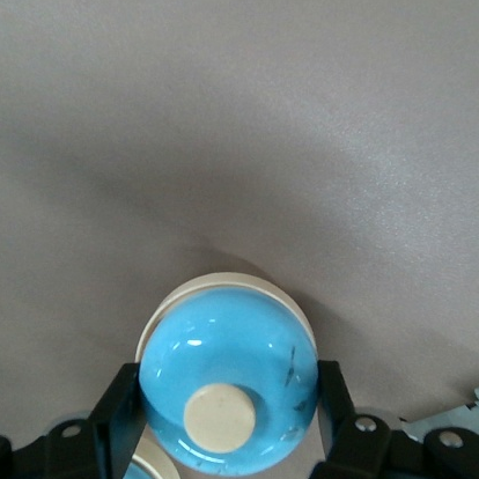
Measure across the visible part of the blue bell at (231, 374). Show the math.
Actual size ≈ 5.3 cm
Endpoints: (140, 383), (315, 366)
Size in the image = √((315 - 140)² + (383 - 366)²) = 176 px
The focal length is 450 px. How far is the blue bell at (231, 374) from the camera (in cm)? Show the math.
Distance = focal length · actual size / size in the image = 450 · 5.3 / 176 = 13.6 cm
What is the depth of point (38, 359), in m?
0.194
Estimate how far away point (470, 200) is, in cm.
17.7
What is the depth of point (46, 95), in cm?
18.1
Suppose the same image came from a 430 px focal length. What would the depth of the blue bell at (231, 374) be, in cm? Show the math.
Distance = focal length · actual size / size in the image = 430 · 5.3 / 176 = 12.9 cm
